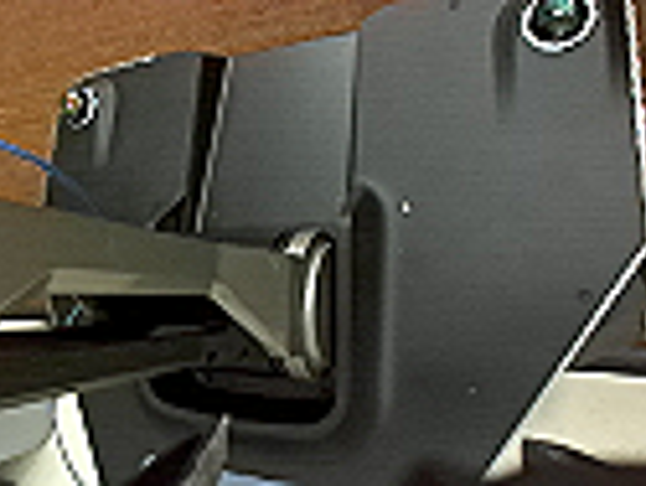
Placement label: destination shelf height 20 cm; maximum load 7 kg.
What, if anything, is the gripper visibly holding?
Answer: Nothing that can be clearly seen.
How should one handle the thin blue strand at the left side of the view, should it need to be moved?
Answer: It should be lifted gently and moved without pulling, as it may be a cable.
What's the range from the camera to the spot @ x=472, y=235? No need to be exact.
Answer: about 395 millimeters
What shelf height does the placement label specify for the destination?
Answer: 20 cm
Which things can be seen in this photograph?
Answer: A large dark panel with round fittings at its upper corners, a grey arm-like part, a thin blue strand and a brown wood-like surface are in view.
